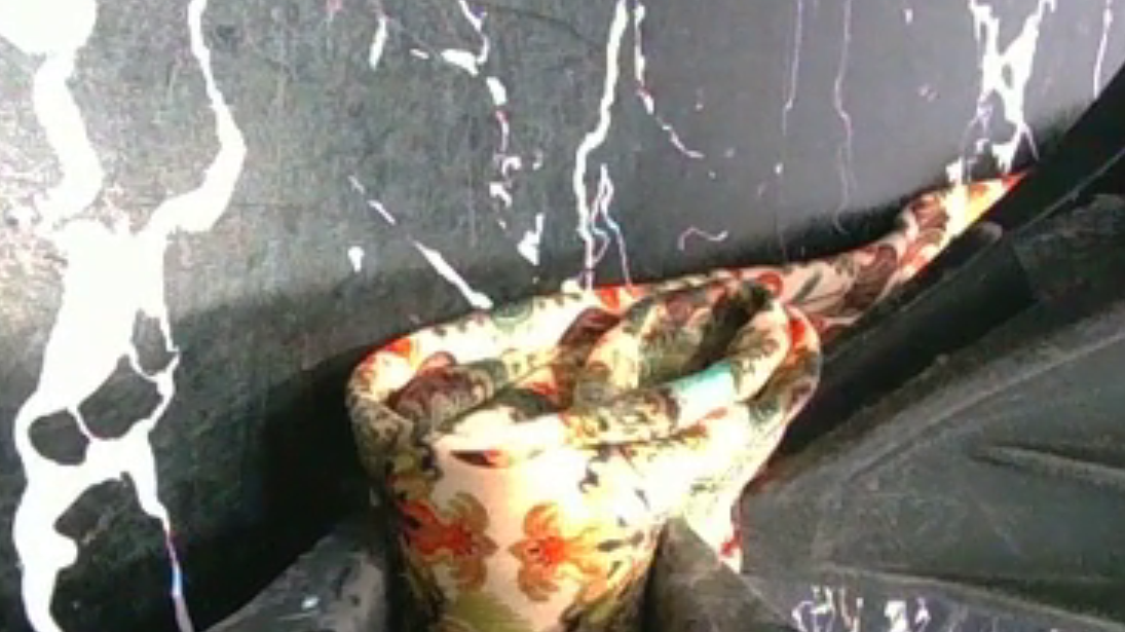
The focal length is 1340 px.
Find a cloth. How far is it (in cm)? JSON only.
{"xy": [571, 417], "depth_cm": 12.7}
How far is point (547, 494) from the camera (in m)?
0.119
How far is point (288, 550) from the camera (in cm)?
14.1
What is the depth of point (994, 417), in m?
0.169
